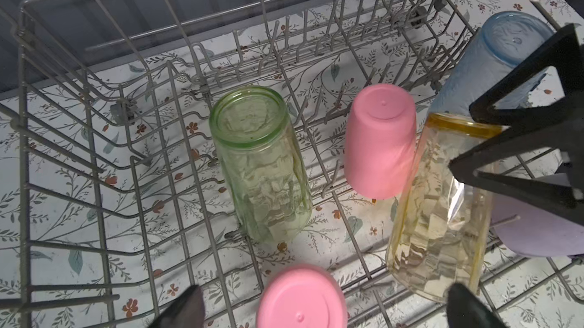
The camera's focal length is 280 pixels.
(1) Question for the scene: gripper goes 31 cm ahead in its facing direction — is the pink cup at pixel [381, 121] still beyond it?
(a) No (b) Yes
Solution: (a)
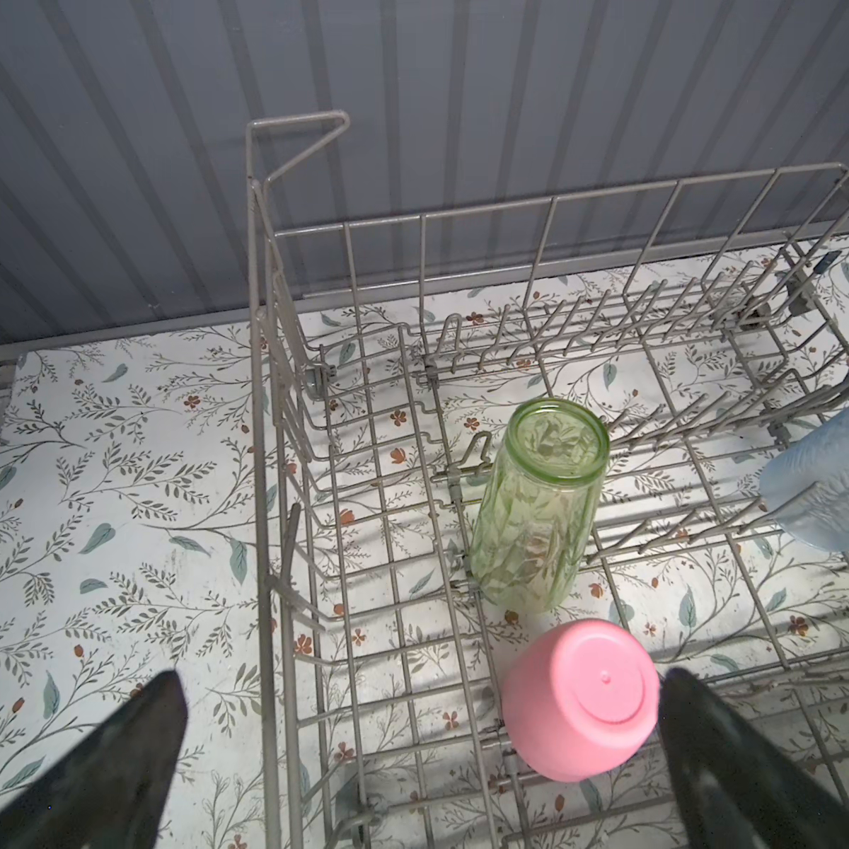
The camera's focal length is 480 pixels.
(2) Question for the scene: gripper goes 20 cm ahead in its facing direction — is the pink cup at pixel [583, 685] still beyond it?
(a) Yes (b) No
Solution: (b)
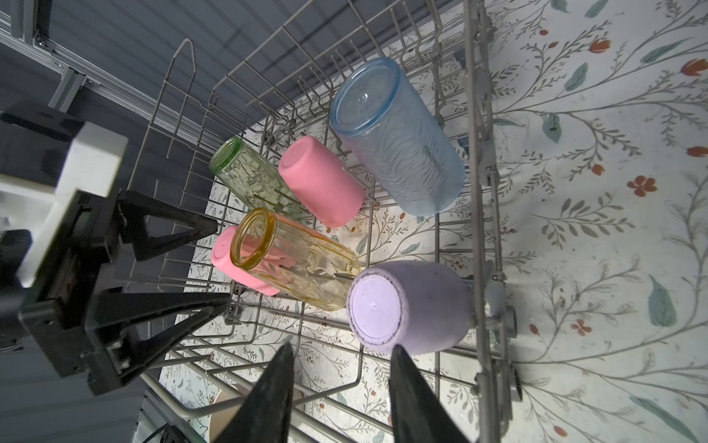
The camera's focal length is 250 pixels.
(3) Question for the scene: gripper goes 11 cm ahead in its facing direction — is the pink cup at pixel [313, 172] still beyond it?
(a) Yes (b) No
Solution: (a)
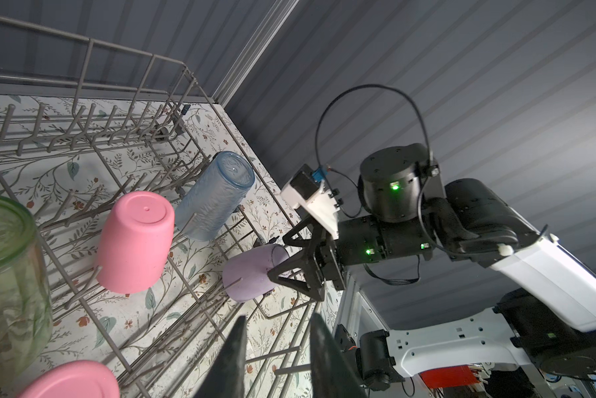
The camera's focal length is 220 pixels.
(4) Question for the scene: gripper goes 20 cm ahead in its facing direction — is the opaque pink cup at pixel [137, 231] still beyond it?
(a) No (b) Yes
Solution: (a)
